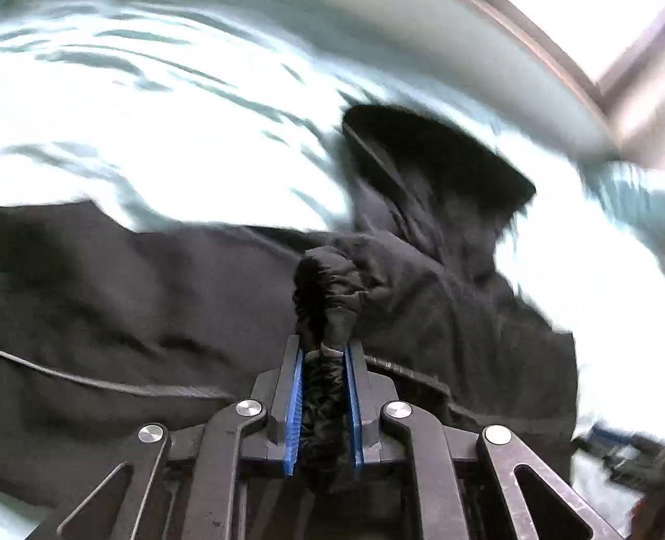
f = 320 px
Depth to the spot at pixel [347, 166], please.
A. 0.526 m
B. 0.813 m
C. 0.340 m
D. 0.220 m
C
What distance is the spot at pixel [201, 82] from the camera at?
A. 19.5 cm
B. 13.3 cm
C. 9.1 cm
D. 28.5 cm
D
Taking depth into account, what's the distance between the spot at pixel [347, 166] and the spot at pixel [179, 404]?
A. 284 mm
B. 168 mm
A
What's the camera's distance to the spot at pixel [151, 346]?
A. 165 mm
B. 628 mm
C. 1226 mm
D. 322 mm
A
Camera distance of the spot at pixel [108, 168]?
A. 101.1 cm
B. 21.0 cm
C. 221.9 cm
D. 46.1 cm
B
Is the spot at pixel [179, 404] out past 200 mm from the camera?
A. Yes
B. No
B
